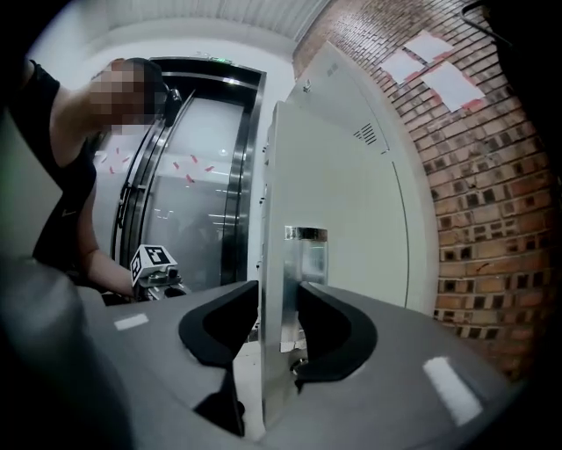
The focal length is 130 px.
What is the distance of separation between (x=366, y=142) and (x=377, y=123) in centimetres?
5.8

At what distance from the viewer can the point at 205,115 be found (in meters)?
1.038

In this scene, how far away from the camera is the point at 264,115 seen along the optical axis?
44.25 inches

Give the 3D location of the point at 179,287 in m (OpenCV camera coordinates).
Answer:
(-0.205, 0.135, 0.213)

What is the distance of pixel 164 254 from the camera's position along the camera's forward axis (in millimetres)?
246

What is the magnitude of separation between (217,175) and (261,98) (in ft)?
3.492

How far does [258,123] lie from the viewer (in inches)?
43.52

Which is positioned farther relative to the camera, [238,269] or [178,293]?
[238,269]

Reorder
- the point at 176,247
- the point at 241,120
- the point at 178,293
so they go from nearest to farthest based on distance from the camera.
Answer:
1. the point at 178,293
2. the point at 176,247
3. the point at 241,120

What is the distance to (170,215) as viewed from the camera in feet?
2.780

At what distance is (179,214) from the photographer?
877 mm

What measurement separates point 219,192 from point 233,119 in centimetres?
85.1

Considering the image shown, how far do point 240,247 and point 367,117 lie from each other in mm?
979

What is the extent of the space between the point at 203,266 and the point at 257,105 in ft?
5.462

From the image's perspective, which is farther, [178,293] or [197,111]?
[197,111]

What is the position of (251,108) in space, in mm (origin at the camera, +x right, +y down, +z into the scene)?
(-330, -1260, 1207)

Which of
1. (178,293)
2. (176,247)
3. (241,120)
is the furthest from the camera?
(241,120)

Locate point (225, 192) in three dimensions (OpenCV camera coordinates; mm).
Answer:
(-459, -239, 1032)

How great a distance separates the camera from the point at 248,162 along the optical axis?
1032 millimetres

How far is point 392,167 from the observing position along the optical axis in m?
0.215

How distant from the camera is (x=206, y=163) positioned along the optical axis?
3.301ft

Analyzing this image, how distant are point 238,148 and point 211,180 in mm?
389
